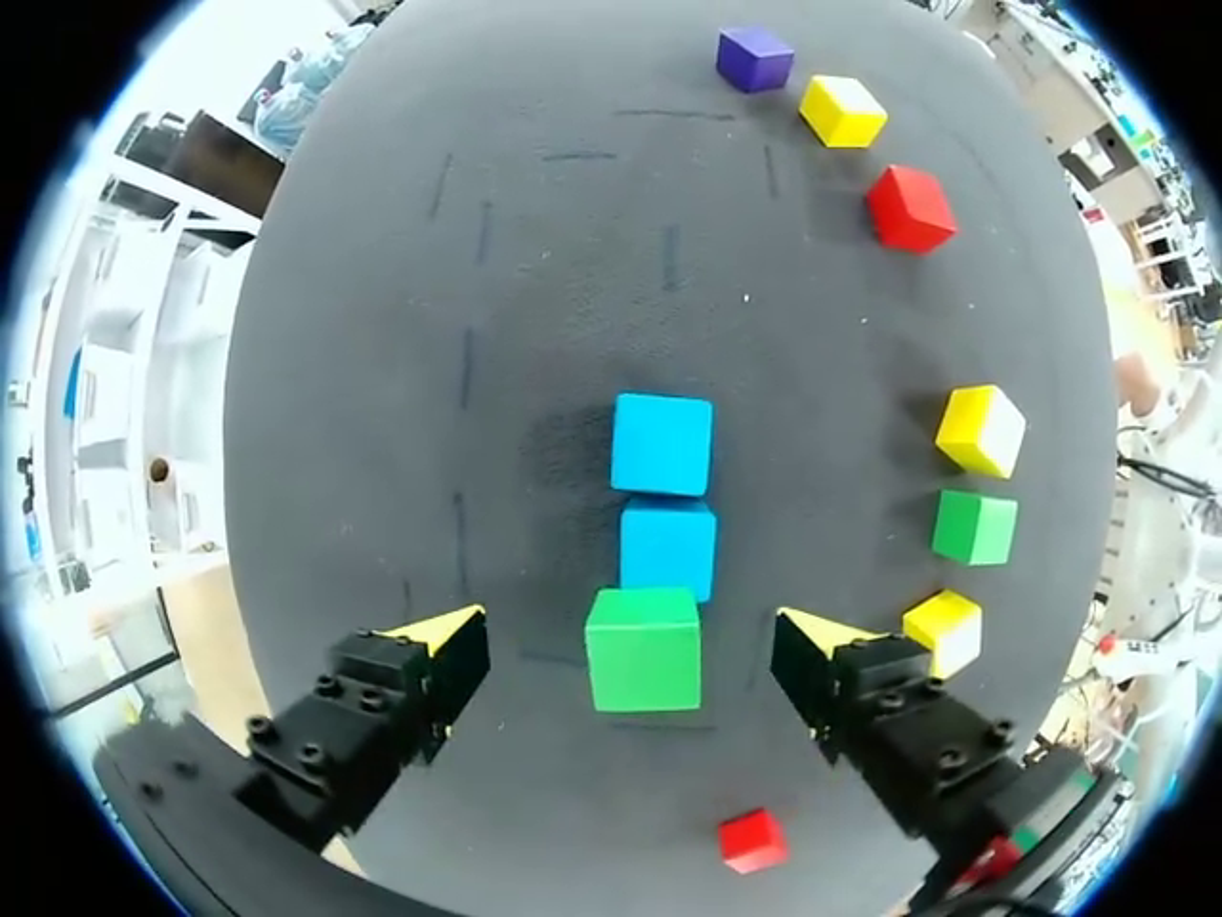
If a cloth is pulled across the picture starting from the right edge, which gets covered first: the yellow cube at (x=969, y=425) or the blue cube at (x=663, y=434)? The yellow cube.
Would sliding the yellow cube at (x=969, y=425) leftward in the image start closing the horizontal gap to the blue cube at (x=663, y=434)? Yes.
